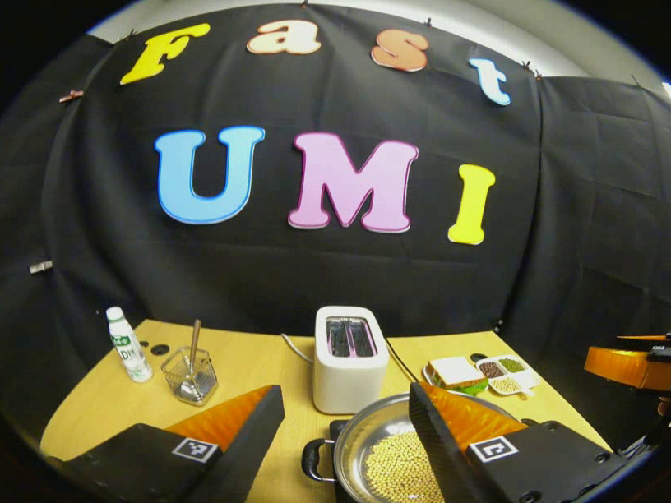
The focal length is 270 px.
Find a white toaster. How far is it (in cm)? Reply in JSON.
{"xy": [351, 358], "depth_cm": 40.5}
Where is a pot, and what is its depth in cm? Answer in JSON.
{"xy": [381, 420], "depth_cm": 31.9}
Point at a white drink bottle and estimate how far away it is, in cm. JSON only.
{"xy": [143, 371], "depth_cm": 40.9}
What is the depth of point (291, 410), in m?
0.444
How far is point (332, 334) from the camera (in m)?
0.489
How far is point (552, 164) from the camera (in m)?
0.763
